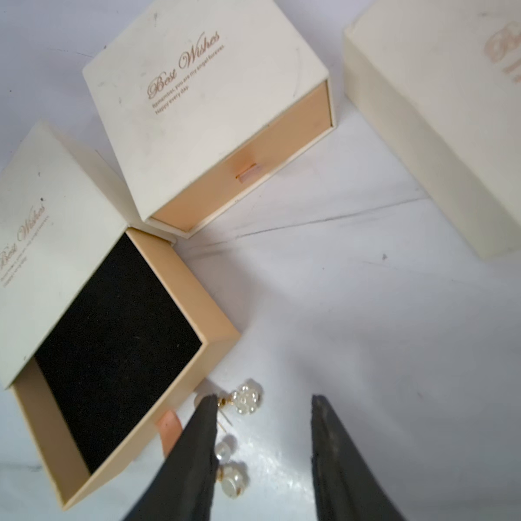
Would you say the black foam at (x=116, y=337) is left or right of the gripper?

Left

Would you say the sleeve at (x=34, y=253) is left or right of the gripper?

Left

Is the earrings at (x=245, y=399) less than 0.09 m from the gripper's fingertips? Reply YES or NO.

YES

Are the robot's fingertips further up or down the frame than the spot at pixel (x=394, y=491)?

Up

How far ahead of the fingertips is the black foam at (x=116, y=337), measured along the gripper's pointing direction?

~0.045 m

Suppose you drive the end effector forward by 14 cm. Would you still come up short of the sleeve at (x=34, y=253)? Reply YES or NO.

NO

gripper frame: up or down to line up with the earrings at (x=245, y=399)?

Down

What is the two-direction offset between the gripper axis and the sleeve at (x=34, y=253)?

0.110 m left, 0.025 m up

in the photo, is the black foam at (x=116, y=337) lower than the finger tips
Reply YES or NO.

NO

